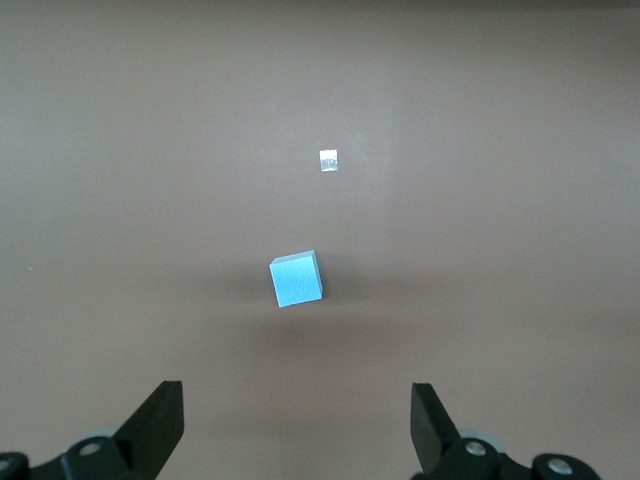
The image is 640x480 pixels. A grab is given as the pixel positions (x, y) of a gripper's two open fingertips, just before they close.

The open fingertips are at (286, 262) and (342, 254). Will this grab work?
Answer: No

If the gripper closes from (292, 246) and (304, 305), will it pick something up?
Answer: Yes

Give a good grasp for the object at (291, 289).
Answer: [[270, 282], [325, 270]]

